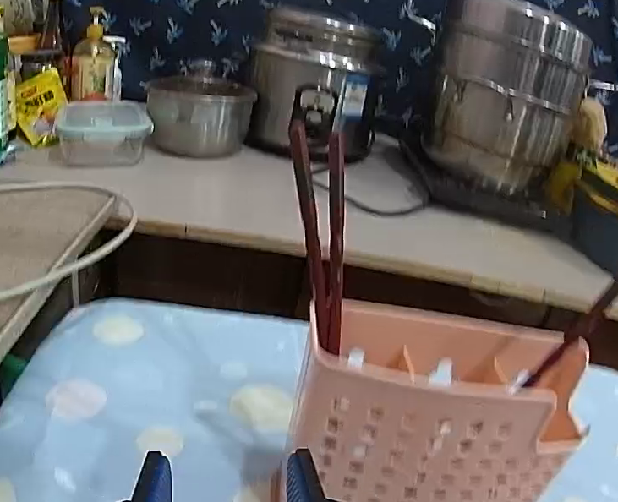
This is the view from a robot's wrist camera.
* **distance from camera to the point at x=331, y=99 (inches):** 33.6
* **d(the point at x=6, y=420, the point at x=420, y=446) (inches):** 11.8
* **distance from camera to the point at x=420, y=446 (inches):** 10.4
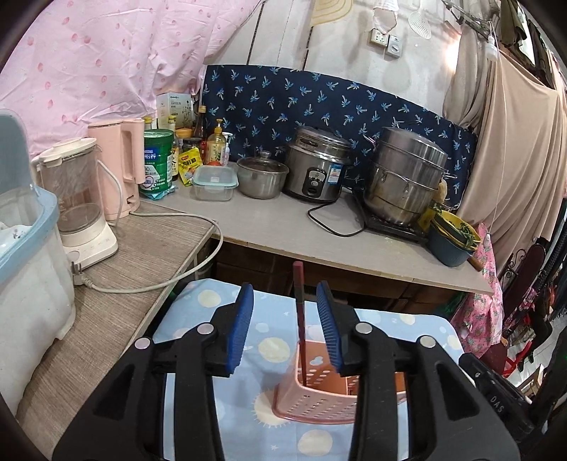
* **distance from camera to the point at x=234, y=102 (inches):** 35.8
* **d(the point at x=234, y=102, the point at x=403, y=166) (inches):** 31.9
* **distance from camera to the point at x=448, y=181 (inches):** 33.4
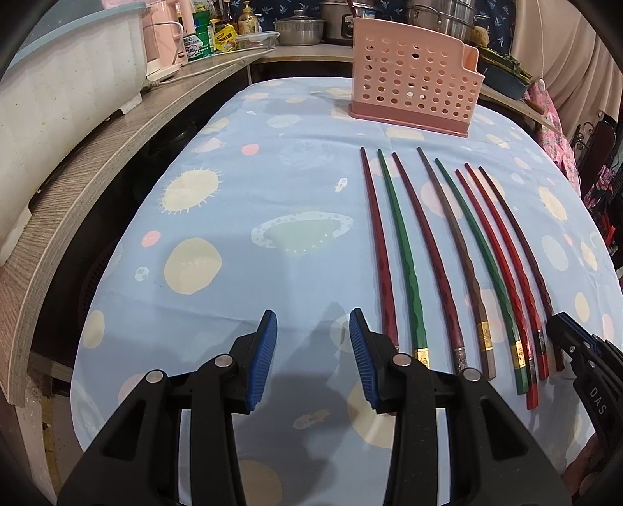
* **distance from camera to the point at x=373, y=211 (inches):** 7.2
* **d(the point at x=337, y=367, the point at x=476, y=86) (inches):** 14.6
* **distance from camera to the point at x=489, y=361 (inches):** 4.3
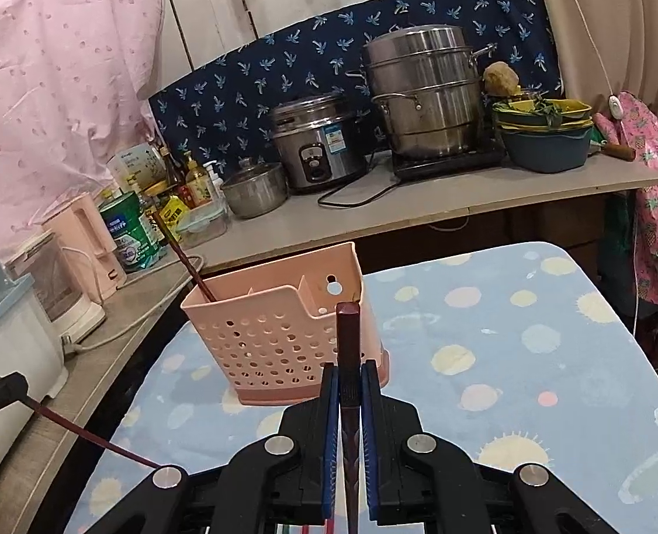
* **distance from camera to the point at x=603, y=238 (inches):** 28.5
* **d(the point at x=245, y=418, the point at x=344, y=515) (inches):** 7.1
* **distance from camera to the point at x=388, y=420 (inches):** 3.2
